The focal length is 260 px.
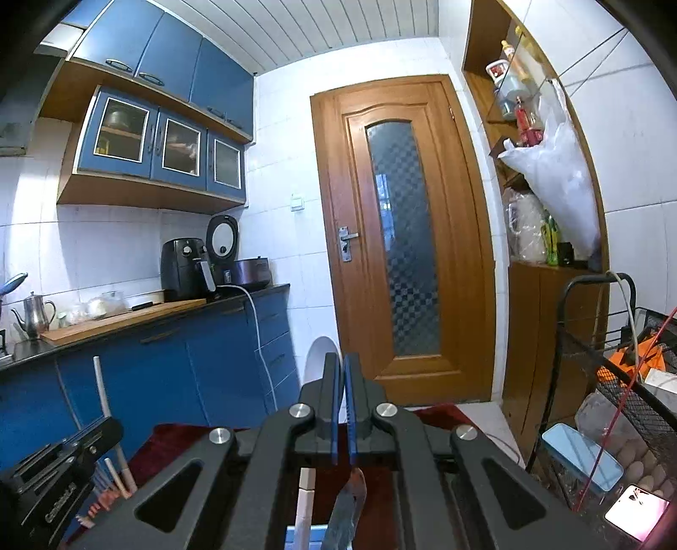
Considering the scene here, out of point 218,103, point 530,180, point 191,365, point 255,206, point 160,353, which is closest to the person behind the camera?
point 530,180

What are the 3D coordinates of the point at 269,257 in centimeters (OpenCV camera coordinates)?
(-41.3, -21.2, 149.0)

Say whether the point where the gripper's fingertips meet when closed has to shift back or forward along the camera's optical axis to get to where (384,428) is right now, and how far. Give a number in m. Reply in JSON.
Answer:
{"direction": "back", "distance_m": 0.055}

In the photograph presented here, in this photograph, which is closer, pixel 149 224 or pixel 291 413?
pixel 291 413

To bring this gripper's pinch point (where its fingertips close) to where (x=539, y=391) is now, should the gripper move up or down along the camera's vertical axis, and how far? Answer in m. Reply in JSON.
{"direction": "down", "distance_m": 0.317}

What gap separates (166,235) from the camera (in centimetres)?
118.1

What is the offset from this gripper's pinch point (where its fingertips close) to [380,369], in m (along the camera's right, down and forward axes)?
(0.225, 0.379, 1.252)

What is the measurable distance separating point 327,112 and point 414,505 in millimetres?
1642

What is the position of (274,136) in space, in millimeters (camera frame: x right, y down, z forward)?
(-402, -983, 1373)

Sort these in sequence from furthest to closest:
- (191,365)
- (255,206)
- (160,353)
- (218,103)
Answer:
(255,206), (218,103), (191,365), (160,353)

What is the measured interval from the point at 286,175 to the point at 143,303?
1.042m

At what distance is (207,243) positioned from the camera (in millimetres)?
1262

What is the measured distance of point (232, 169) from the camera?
132.8cm

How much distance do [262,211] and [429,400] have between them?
1478 millimetres

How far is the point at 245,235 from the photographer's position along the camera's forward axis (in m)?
1.511

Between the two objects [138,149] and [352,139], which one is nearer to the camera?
[138,149]

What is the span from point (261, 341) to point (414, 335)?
0.780 metres

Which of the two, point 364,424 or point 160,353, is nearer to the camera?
point 364,424

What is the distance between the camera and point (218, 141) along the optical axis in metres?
1.173

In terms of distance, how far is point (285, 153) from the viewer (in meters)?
1.372

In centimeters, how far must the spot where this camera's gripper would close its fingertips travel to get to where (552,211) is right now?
59.5

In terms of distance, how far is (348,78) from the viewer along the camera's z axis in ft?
3.917

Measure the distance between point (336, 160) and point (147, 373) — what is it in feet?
4.278

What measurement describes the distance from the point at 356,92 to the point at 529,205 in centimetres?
112.9

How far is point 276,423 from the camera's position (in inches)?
2.83

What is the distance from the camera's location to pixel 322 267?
4.640 ft

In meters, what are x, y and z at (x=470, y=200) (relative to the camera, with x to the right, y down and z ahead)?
(0.667, -0.476, 1.141)
